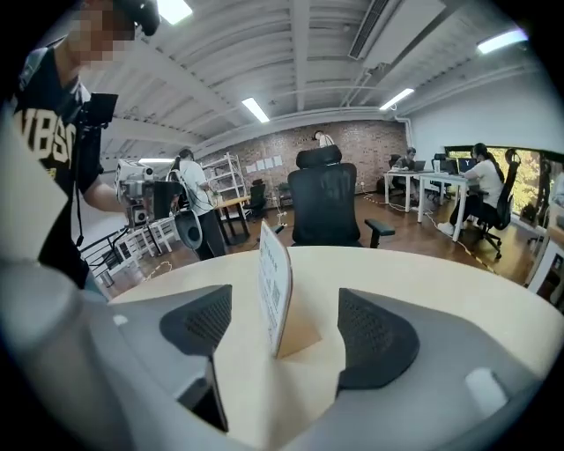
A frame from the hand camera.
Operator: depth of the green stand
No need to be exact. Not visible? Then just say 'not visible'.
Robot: not visible
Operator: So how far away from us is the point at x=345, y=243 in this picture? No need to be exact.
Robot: 0.8 metres
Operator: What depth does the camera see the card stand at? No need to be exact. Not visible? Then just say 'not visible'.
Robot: 0.1 metres
